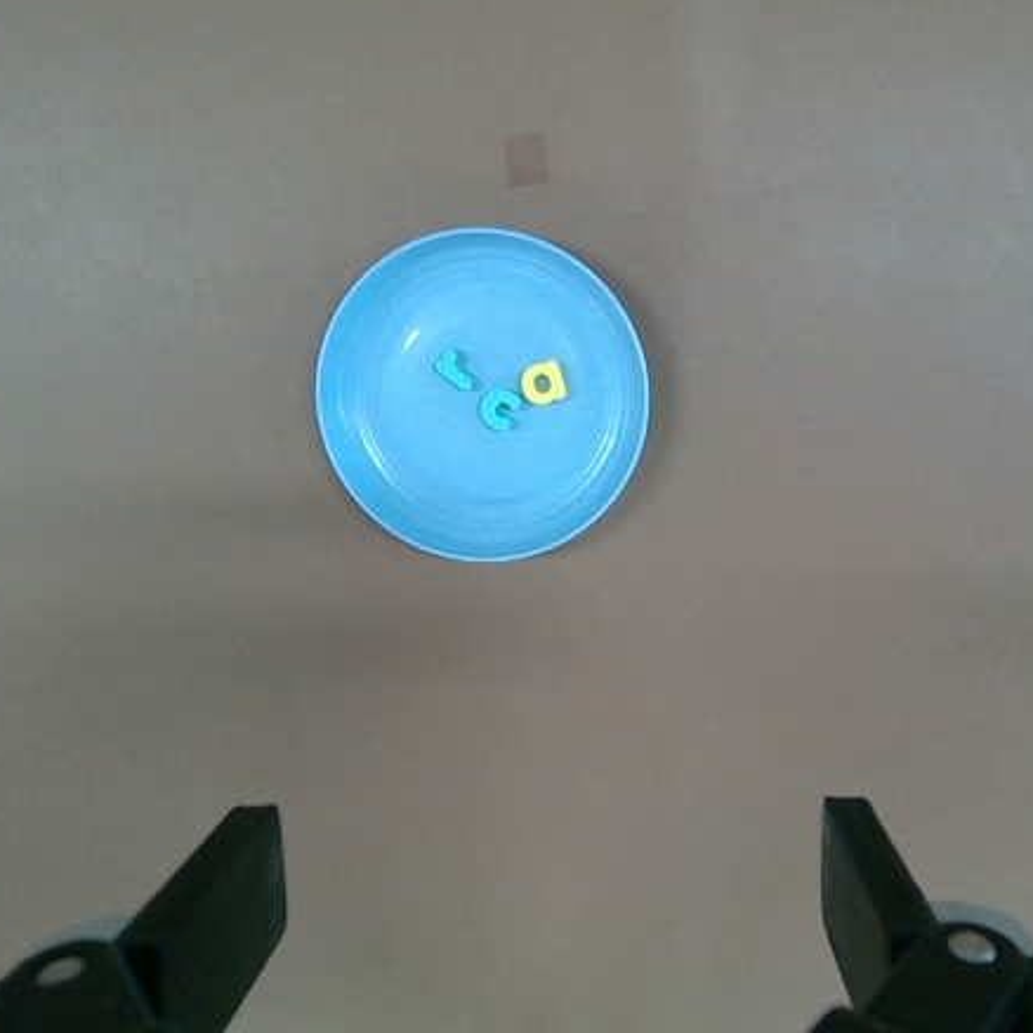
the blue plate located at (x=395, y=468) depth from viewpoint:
22.2 inches
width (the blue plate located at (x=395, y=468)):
7.8 inches
